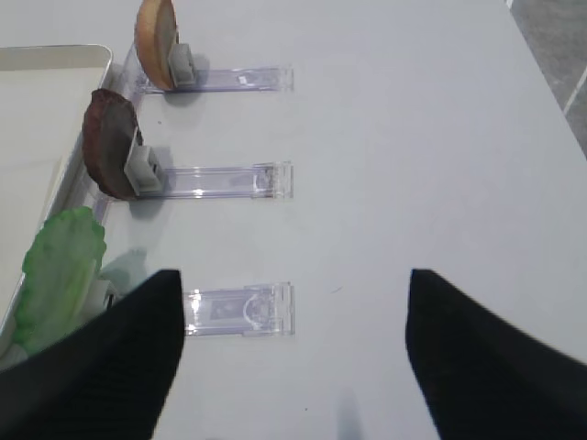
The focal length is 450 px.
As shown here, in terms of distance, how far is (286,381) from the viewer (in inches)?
12.19

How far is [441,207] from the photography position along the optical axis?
0.391m

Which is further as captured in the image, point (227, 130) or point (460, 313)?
point (227, 130)

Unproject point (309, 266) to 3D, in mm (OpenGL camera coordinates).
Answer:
(11, -49, -362)

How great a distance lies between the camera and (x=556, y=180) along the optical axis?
405 millimetres

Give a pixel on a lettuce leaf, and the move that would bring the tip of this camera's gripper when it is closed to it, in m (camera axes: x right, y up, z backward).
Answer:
(60, 269), offset (-0.145, -0.014, -0.156)

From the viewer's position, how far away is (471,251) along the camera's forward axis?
0.365 m

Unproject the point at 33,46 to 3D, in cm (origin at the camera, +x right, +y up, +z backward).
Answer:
(-30.3, 18.4, -52.1)

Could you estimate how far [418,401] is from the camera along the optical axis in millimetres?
300

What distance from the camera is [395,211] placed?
0.391 meters

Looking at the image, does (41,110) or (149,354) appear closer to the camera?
(149,354)

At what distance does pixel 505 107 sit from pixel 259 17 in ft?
1.045

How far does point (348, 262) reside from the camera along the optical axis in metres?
0.362

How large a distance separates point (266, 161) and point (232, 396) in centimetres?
21.3

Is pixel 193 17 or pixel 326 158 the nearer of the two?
pixel 326 158

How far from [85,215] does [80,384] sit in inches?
10.77

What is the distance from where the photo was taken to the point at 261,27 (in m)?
0.563

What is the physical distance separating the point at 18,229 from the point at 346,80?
35.3cm
